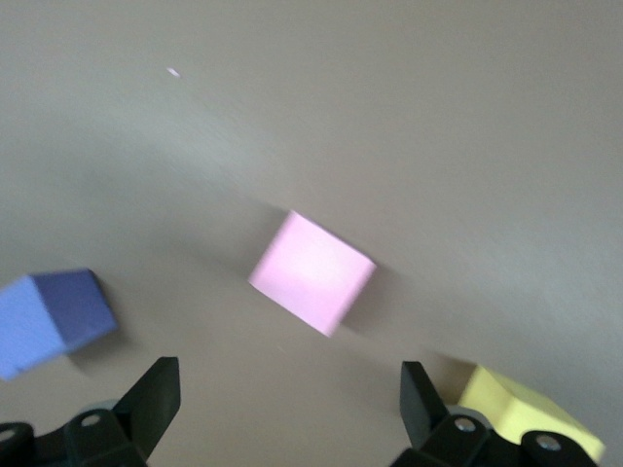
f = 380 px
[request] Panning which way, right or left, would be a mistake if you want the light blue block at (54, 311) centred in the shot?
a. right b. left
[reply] a
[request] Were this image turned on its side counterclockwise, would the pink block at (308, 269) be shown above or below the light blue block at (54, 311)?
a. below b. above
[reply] b
